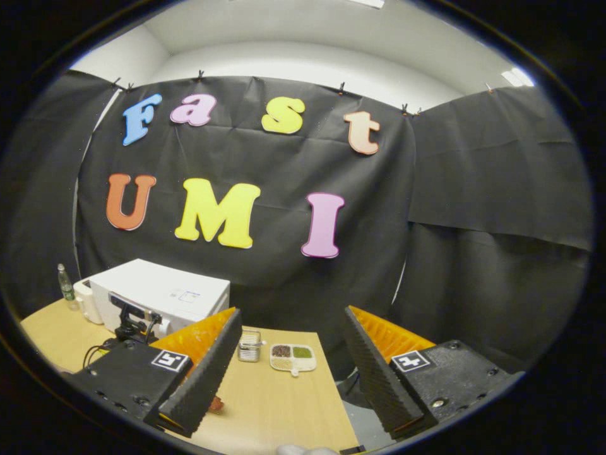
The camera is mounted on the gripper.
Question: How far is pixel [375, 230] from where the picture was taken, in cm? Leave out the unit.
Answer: 92

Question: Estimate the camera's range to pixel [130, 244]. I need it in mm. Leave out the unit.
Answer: 669

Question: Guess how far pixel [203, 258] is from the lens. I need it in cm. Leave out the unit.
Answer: 80

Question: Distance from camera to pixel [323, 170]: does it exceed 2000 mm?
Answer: No.

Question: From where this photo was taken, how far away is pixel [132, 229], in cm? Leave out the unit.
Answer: 67

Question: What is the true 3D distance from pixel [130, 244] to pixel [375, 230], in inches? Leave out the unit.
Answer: 45

